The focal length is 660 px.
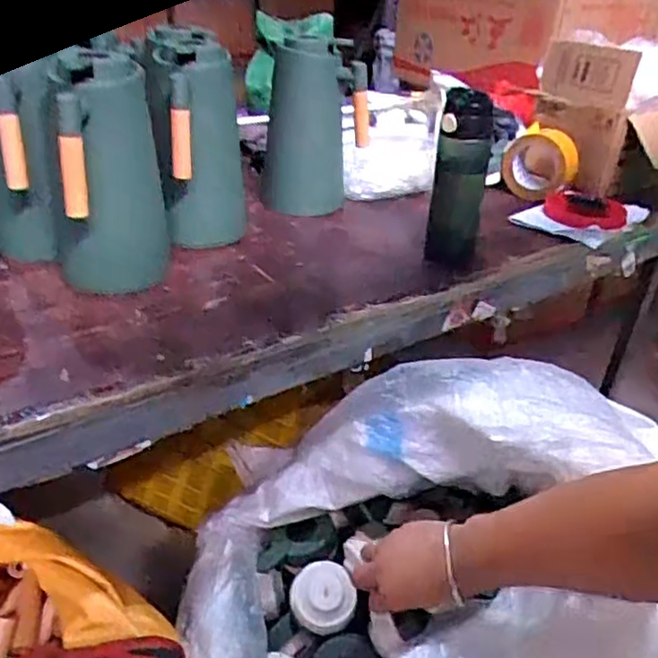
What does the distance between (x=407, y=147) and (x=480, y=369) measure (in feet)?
1.925

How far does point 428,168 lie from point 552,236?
22.9 centimetres

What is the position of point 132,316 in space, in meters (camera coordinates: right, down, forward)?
(-0.222, -0.014, 0.738)

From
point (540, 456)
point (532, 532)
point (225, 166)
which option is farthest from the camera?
point (225, 166)

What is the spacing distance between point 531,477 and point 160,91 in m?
0.612

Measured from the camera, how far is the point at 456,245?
892mm

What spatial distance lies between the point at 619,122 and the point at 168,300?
0.806 m

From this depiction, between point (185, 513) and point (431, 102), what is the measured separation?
3.143 ft

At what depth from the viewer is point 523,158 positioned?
45.31 inches

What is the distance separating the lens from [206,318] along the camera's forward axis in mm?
738

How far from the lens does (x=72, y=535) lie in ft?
3.338

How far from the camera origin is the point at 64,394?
603 mm

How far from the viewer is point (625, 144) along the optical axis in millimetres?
1144

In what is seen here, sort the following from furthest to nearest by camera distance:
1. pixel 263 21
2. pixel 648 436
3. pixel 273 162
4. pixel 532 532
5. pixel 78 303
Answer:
pixel 263 21, pixel 273 162, pixel 78 303, pixel 648 436, pixel 532 532

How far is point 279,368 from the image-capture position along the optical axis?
0.713 meters

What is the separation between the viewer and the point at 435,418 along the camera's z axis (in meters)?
0.637

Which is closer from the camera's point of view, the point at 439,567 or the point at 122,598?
the point at 439,567

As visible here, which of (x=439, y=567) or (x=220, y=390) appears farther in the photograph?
(x=220, y=390)

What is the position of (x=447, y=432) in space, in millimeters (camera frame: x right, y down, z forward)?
(115, 100, 635)

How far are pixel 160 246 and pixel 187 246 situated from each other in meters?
0.073

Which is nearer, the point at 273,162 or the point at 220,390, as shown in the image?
the point at 220,390

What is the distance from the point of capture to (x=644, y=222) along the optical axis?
1.047 metres

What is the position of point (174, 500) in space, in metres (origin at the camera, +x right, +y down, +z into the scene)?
(-0.284, 0.316, 1.206)
